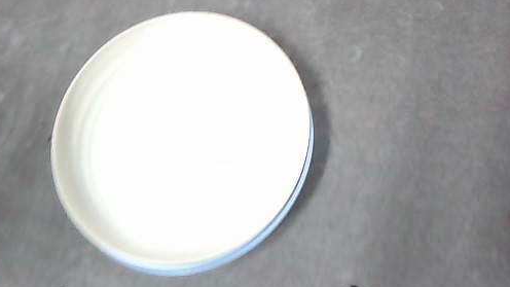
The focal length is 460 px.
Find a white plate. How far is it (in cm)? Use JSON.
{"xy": [184, 136], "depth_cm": 38.3}
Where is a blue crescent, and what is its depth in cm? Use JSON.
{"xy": [265, 231], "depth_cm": 32.5}
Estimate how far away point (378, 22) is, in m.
0.377
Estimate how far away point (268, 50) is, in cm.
36.4
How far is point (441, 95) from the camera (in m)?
0.343
